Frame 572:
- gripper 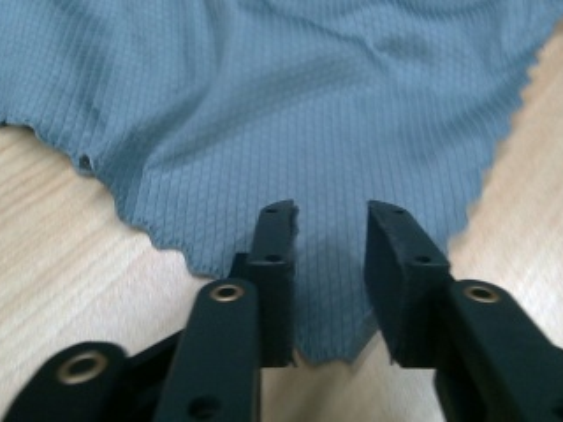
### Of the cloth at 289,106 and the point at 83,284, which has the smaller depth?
That would be the point at 83,284.

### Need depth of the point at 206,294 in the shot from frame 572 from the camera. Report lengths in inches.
It's 2.7 inches away.

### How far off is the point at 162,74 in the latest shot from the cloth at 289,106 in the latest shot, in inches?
approx 2.0 inches

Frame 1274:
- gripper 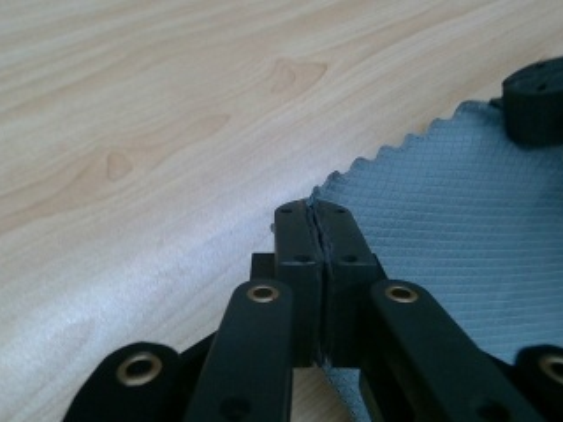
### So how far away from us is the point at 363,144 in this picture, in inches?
Depth: 7.6 inches.

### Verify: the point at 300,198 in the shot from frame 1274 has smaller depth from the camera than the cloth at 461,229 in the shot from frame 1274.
Nope.

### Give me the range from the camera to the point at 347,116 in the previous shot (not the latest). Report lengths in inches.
I'd estimate 5.5 inches.

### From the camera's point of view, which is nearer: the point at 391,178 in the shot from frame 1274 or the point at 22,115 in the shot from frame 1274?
Going with the point at 391,178 in the shot from frame 1274.

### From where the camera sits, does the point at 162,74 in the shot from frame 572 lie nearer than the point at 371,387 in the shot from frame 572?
Nope.

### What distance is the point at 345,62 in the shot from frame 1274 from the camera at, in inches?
It's 8.7 inches away.

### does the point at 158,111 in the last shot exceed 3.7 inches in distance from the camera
Yep.

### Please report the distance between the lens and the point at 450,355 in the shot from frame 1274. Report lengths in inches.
2.2 inches or so.

